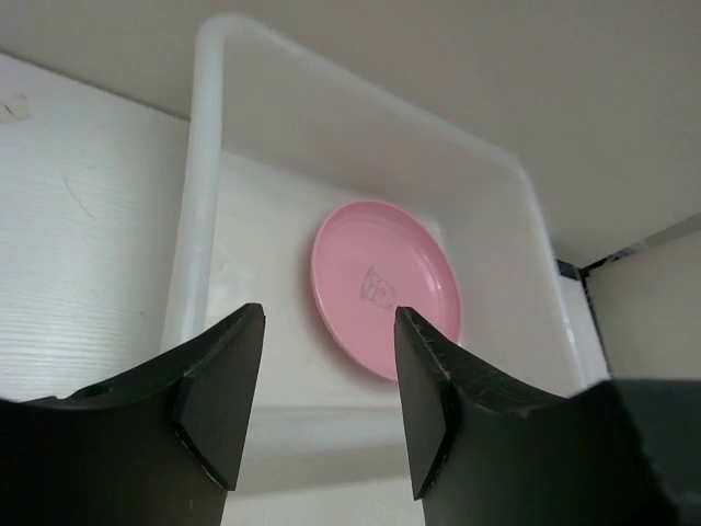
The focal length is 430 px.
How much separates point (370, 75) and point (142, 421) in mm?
383

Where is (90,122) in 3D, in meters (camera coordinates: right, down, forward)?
(-0.212, -0.122, 0.358)

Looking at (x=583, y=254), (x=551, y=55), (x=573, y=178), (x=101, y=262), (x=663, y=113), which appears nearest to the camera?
(x=101, y=262)

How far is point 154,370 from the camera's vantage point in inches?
3.46

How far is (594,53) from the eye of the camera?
0.382 metres

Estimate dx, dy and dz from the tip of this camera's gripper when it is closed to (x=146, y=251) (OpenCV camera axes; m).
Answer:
(-0.152, -0.029, 0.194)

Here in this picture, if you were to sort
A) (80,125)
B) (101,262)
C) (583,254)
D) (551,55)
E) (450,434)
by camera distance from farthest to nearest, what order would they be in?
(583,254) → (551,55) → (80,125) → (101,262) → (450,434)

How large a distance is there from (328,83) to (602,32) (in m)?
0.239

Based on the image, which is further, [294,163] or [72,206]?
[294,163]

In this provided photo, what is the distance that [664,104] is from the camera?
44.8 cm

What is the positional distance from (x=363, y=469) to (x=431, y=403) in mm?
333

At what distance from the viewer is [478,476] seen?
0.201 feet

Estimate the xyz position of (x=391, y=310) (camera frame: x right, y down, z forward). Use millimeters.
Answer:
(53, 46, 459)

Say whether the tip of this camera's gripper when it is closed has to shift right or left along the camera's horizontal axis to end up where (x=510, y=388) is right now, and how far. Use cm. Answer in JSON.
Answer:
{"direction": "right", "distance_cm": 3.5}

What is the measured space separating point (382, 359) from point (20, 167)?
1.126 feet

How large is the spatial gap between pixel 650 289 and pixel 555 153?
40.8cm

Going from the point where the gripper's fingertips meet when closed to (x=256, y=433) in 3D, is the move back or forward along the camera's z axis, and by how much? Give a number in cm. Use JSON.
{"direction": "forward", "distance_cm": 7.2}

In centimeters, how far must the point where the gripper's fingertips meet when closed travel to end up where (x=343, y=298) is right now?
28.0

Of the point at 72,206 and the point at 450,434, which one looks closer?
the point at 450,434

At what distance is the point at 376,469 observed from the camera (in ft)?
1.269

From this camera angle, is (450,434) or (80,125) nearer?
(450,434)

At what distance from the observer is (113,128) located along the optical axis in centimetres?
36.6

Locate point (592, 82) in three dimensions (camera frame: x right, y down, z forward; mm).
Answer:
(242, -179, 412)

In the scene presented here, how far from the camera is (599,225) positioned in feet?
2.214

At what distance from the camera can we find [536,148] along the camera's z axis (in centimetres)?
49.5

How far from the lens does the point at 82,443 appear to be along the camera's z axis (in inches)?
1.97

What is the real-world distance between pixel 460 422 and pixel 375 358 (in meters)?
0.364
